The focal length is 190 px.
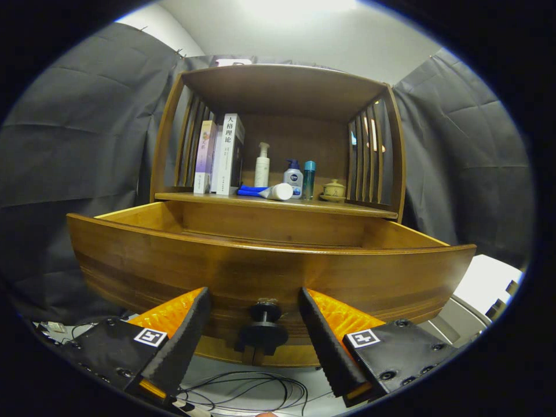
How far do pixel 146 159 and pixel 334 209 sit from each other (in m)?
0.902

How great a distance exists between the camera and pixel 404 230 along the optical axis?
11.88 inches

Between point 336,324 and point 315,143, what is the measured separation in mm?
700

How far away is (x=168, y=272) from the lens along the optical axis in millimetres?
142

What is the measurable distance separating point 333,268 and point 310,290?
2.8cm

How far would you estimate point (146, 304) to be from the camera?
0.482 feet

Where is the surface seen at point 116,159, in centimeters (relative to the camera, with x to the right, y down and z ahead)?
(-74.7, -28.1, 62.2)

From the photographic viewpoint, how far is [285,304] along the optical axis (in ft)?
0.485

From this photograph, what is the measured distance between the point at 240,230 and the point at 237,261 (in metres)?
0.319

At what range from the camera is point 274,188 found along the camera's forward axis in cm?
39.7

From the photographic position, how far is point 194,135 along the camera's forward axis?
1.617ft

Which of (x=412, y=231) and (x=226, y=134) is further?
(x=226, y=134)

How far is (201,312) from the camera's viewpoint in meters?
0.109

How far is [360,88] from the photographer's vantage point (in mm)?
389

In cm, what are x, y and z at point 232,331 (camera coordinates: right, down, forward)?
(-4.3, 14.3, 15.0)

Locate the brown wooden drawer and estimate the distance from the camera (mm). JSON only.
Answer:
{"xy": [267, 272], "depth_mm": 144}

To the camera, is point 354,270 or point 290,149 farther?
point 290,149

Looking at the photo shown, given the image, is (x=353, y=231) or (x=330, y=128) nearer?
(x=353, y=231)
